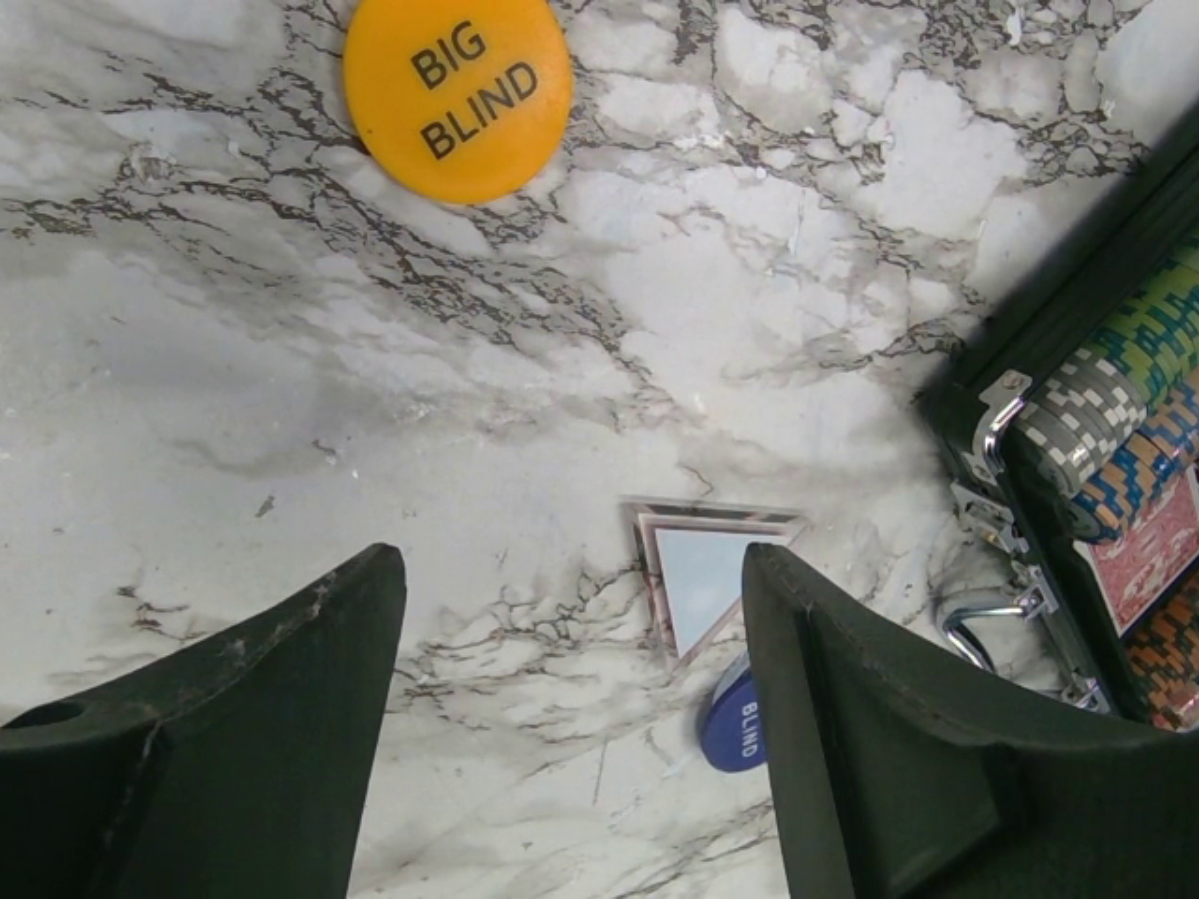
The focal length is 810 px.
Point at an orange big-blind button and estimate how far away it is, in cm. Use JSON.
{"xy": [458, 64], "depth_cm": 16.6}
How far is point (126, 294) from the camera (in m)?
0.16
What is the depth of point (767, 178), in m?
0.21
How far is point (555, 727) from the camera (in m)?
0.27
